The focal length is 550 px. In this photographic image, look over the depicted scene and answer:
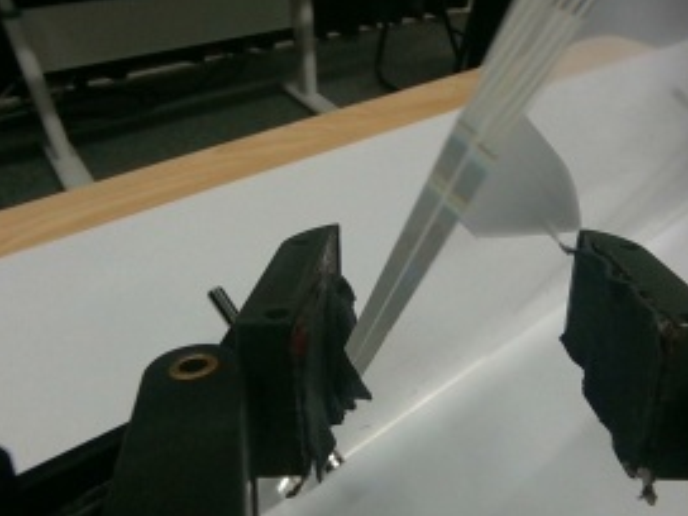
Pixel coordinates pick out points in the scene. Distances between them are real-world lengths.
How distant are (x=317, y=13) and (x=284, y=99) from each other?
0.511 meters

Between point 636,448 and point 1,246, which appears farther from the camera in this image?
point 1,246

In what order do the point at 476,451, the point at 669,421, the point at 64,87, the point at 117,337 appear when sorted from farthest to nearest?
1. the point at 64,87
2. the point at 117,337
3. the point at 476,451
4. the point at 669,421

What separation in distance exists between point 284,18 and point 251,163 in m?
1.582

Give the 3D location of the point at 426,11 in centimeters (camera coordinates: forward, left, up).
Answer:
(237.7, -36.4, 108.4)

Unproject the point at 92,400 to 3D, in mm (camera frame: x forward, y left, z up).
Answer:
(207, 89, -51)

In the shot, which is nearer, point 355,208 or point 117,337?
point 117,337

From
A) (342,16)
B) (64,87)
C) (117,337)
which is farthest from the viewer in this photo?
(342,16)

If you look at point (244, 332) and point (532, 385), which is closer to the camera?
point (244, 332)

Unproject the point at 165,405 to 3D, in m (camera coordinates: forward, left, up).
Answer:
(0.066, 0.020, -0.017)

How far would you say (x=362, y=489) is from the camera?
175 millimetres

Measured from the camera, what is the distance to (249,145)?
1.281ft

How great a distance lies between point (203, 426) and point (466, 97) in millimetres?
440

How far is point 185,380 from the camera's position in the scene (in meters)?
0.070

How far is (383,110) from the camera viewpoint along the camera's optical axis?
0.435m

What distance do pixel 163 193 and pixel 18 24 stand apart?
4.365 feet

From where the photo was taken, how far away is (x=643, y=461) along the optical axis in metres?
0.075

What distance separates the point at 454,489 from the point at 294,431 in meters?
0.114

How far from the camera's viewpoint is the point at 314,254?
0.094 metres

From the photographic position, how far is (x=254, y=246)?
273 mm

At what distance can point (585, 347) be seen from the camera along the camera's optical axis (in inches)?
3.62

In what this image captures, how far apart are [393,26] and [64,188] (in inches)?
61.66

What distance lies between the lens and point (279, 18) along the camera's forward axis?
1.778 metres
